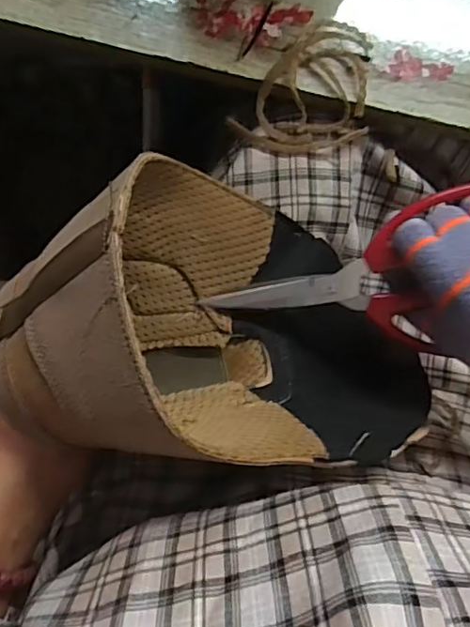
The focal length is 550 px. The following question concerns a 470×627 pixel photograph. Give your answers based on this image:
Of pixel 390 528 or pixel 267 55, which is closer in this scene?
pixel 390 528

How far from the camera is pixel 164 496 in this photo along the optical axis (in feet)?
1.058

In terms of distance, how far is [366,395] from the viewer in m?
0.324

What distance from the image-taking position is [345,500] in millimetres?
214

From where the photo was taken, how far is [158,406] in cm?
20.0

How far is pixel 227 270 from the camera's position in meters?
0.326

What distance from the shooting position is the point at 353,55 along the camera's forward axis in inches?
13.56

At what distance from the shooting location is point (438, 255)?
0.920 ft

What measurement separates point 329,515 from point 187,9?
30.3cm

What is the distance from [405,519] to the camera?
20.1cm

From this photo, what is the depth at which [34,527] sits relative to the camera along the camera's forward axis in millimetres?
288

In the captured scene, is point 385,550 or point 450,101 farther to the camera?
point 450,101

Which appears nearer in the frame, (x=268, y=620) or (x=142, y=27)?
(x=268, y=620)

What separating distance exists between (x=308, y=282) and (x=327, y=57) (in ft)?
0.485

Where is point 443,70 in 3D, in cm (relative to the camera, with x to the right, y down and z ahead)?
(13.4, -15.6, 35.4)

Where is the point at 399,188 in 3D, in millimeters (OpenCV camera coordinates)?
(112, -86, 377)

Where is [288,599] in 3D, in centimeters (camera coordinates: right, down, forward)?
(1.7, 9.3, 18.2)

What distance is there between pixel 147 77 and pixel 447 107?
476 mm

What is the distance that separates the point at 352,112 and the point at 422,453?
0.216m

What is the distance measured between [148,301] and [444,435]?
205 millimetres

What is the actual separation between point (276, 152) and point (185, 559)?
24.7 centimetres
